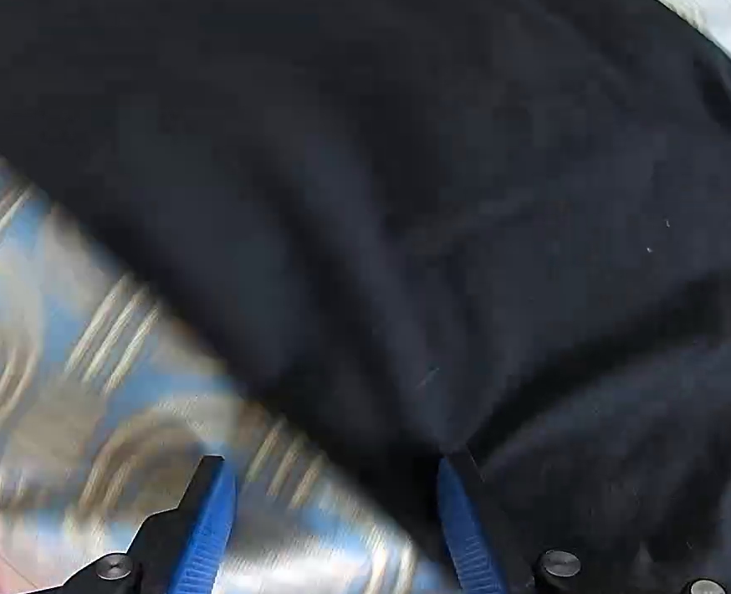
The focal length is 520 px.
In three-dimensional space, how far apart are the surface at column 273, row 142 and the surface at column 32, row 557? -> approx. 0.119 m
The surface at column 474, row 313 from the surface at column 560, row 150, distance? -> approx. 0.058 m
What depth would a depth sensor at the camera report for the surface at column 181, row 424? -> approx. 0.108 m
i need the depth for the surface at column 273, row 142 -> approx. 0.125 m
